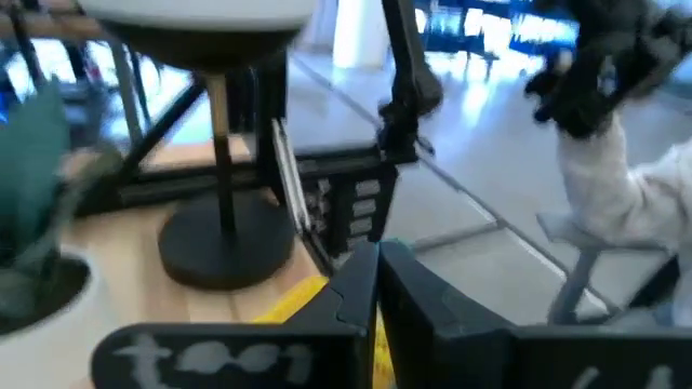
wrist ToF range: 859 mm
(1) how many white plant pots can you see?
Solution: just one
(2) Range to the black stand at x=225, y=243?
Solution: 0.388 m
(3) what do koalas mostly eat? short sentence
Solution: Koalas mostly eat eucalyptus leaves.
(4) Which has the lower depth value, point x=81, y=356 or point x=198, y=147?
Solution: Point x=81, y=356
(5) Report the depth value at point x=40, y=210.
Solution: 0.239 m
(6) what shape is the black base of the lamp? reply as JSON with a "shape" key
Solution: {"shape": "round"}
(7) Any idea how far the black stand at x=225, y=243 is from point x=340, y=252?
Solution: 0.299 m
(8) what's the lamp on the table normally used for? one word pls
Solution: Lighting
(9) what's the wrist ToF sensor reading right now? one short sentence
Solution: The wrist ToF sensor reads 859 mm.
